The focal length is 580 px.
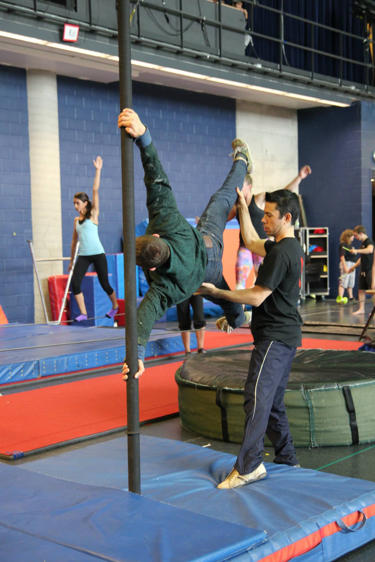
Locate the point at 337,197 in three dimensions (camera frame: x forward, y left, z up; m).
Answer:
(12.92, -3.34, 1.85)

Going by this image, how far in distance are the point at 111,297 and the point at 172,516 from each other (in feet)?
18.3

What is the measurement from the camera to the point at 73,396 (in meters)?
4.77

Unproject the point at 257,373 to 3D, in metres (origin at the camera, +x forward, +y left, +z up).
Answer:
(2.71, -0.33, -0.43)

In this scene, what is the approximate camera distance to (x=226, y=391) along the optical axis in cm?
362

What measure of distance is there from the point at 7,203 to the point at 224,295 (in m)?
6.65

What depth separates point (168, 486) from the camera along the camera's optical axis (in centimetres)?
261

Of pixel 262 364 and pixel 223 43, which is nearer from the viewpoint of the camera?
pixel 262 364

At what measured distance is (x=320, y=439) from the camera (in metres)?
3.57

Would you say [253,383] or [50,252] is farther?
[50,252]

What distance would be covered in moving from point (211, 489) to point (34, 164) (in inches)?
288

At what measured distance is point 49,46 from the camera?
7.77 m

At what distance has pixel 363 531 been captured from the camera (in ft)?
7.77

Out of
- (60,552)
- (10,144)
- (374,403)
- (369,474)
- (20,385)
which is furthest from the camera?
(10,144)

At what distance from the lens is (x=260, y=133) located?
12.5 meters

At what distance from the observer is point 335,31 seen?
11.7 metres

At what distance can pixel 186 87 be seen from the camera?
10.8 meters

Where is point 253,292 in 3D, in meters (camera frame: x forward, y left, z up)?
(2.63, -0.30, -0.05)

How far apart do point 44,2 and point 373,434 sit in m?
6.87

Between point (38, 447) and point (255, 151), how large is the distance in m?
9.91

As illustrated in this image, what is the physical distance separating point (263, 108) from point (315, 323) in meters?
5.84

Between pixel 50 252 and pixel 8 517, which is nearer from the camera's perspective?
pixel 8 517

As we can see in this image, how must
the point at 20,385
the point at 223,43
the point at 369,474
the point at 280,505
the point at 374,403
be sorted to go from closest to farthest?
the point at 280,505 < the point at 369,474 < the point at 374,403 < the point at 20,385 < the point at 223,43
